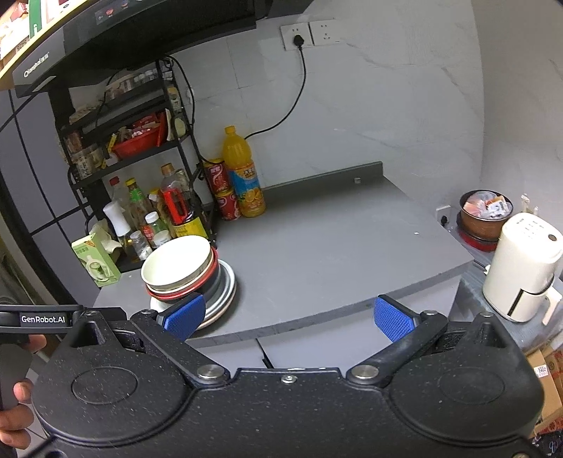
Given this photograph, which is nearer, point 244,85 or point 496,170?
point 244,85

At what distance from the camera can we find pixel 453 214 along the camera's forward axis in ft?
3.356

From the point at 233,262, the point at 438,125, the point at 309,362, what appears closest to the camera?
the point at 309,362

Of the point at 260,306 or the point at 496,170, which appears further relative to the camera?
the point at 496,170

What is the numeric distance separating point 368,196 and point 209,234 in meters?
0.470

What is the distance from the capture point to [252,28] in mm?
554

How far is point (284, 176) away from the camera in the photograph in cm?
83.1

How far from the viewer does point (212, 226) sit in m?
0.792

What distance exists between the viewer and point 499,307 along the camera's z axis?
0.537 metres

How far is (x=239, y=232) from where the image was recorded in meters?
0.732

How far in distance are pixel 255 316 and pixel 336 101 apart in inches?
25.57

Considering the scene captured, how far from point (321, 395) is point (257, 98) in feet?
2.539

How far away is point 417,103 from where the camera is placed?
74.6 centimetres

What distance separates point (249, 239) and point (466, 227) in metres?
0.771

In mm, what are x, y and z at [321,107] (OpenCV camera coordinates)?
(95, -383, 724)

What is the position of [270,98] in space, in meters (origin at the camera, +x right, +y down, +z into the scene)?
(-0.057, -0.394, 0.690)

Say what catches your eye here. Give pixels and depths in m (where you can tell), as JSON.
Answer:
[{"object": "plates", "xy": [227, 285], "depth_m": 0.491}, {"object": "black bar", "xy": [42, 320]}, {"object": "white kettle", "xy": [521, 268]}, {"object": "dark hood", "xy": [106, 46], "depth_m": 0.324}]

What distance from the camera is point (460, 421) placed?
33 mm
